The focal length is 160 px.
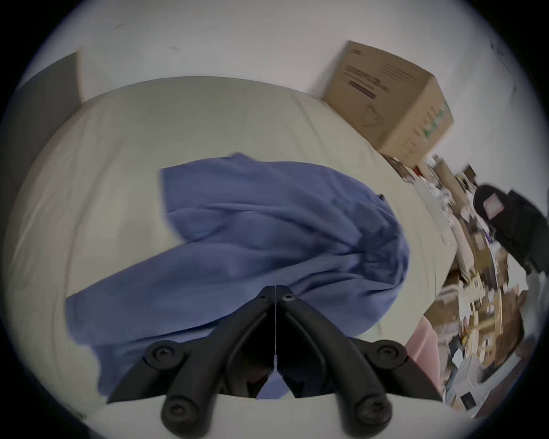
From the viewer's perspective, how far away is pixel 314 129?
45.7 centimetres

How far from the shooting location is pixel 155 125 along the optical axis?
25.8cm

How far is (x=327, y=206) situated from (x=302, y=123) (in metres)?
0.345

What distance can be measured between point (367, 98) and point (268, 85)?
519 millimetres

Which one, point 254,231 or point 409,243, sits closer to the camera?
point 254,231

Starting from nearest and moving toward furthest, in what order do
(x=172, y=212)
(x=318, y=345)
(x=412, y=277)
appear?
1. (x=318, y=345)
2. (x=172, y=212)
3. (x=412, y=277)

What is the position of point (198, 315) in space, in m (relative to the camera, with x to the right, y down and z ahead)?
(-0.078, 0.097, 0.135)

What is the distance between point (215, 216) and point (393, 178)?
2.091 ft

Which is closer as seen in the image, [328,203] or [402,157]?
[328,203]

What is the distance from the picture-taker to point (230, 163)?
0.817 ft

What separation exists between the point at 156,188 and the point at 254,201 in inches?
5.79

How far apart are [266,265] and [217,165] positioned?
0.555 feet

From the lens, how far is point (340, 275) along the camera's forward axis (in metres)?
0.202

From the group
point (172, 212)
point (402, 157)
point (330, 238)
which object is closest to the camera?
point (172, 212)

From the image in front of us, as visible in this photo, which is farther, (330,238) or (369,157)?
(369,157)

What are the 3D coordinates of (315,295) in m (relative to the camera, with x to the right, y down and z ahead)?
(0.050, 0.091, 0.180)

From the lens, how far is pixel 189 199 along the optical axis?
19.8cm

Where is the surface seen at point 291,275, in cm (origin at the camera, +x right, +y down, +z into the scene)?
(2.0, 6.6, 18.5)

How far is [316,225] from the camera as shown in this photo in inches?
8.99

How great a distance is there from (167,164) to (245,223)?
0.168m

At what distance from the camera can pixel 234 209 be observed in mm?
209

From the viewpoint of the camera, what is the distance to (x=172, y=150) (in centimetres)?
23.5

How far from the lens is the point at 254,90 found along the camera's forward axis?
535 millimetres
